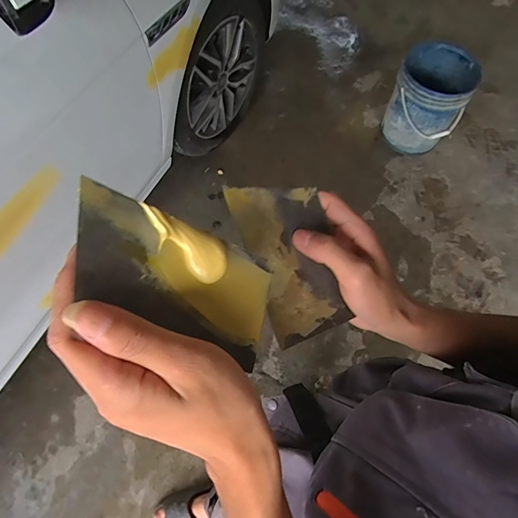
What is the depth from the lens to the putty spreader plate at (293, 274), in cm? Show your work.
Opposite edges: (253, 187), (309, 338)
Physical size parallel to the image plane ≈ 12.9 cm
Size in pixels = √((309 - 253)² + (338 - 187)²) = 161 px
Focal length ≈ 380 px
Depth = focal length · physical size / size in pixels = 380 · 12.9 / 161 = 30.4 cm
